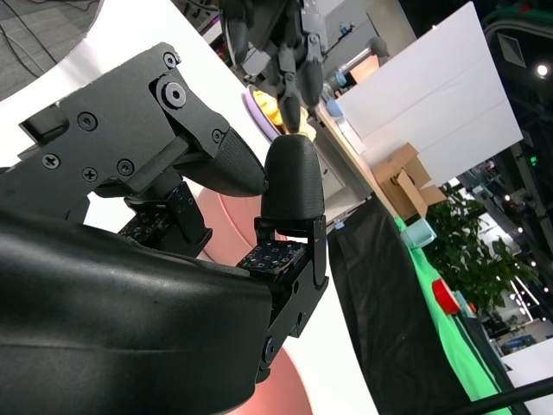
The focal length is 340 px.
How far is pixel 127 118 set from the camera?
7.6 cm

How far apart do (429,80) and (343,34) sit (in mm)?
2105

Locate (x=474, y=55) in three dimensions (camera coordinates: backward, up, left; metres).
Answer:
(-1.799, 0.822, -1.045)

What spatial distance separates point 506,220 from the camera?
14.138 feet

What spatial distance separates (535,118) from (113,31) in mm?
4562

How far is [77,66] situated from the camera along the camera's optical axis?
35.3 centimetres

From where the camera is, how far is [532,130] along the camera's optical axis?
3884 millimetres

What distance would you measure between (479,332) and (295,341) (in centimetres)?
104.5

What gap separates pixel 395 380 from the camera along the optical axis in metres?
0.81

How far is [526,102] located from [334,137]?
10.756 feet

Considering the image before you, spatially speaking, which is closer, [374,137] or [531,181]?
[374,137]

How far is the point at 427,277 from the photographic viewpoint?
3.221ft

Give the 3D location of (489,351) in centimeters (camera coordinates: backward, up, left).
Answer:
(-112.0, -47.1, -70.0)

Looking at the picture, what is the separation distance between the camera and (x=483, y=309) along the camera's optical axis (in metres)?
3.39

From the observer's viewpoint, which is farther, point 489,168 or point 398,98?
point 489,168

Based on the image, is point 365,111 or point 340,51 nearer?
point 365,111

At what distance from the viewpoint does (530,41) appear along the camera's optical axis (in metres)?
3.17
